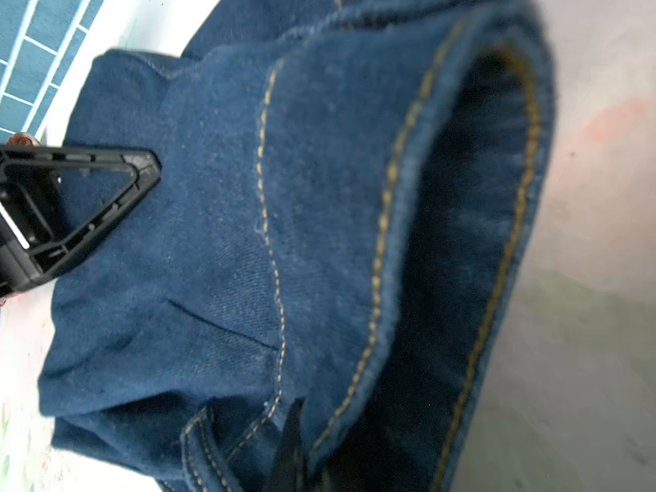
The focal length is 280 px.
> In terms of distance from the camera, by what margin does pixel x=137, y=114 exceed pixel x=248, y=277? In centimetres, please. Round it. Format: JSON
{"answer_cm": 4}
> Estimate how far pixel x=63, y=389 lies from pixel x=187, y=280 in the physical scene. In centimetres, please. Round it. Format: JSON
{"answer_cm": 10}
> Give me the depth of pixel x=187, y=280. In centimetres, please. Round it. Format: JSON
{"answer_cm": 13}
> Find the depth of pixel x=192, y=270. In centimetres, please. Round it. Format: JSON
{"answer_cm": 13}
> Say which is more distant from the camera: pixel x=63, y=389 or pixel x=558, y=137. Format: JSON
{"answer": "pixel x=63, y=389"}
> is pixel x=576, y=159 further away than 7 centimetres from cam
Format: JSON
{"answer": true}
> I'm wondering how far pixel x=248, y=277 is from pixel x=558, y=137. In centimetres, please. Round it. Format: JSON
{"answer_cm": 11}
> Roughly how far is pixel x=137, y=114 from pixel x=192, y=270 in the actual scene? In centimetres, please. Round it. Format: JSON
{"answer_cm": 9}
